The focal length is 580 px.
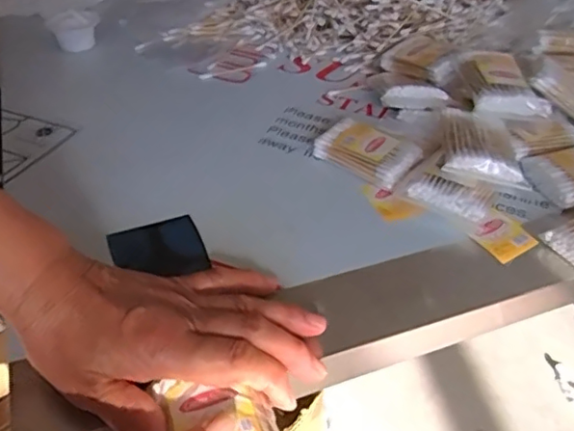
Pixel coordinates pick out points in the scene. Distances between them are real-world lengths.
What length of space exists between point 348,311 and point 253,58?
345mm

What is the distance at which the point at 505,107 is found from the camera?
471mm

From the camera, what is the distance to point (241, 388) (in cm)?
30.1

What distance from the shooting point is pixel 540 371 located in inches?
34.27

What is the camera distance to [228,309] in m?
0.324

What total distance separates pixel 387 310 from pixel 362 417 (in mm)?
486

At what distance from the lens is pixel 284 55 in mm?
623

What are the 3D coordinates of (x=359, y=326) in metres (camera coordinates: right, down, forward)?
(0.044, 0.067, 0.354)

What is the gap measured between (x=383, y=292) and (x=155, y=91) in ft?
1.144

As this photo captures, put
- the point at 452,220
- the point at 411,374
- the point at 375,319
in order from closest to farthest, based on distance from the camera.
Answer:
the point at 375,319, the point at 452,220, the point at 411,374

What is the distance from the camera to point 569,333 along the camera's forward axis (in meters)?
0.927

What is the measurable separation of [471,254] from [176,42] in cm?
40.7

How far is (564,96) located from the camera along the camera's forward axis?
0.487 metres

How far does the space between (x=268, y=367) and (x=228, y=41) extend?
431mm

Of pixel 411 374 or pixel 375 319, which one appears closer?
pixel 375 319

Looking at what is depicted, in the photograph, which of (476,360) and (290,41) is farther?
(476,360)

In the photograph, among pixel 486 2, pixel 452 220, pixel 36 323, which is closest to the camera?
pixel 36 323

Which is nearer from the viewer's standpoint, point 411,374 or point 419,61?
point 419,61

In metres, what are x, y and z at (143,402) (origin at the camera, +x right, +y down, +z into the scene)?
(-0.070, 0.091, 0.289)

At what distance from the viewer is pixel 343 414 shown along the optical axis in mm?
806

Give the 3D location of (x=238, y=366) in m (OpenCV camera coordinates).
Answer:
(-0.024, 0.076, 0.296)

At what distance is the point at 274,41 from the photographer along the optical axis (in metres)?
0.634

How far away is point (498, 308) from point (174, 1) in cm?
54.7
